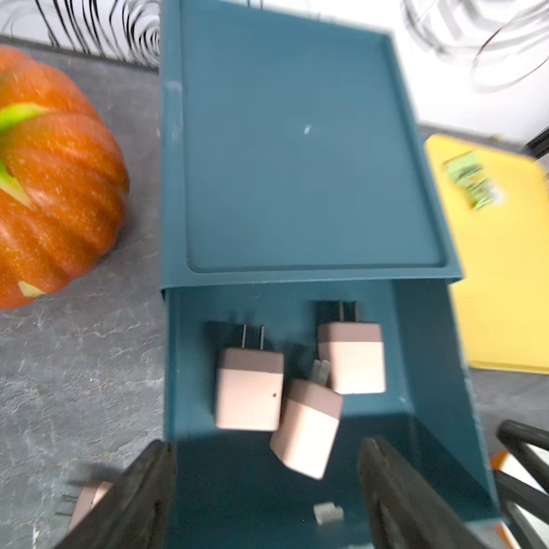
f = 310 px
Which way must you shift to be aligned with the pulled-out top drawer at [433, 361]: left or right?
right

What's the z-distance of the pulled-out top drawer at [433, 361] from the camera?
221 mm

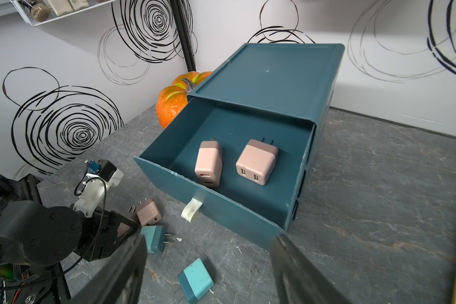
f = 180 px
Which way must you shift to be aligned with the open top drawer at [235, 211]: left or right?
right

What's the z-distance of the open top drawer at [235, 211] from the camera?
167 mm

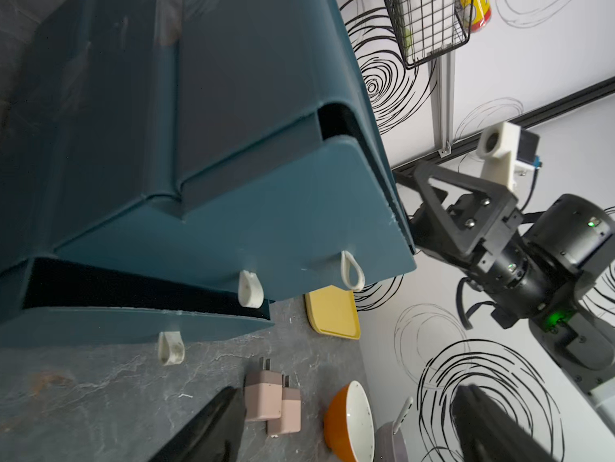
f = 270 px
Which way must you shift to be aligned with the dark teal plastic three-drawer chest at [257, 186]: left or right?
left

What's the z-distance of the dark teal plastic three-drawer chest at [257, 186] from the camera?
98 mm

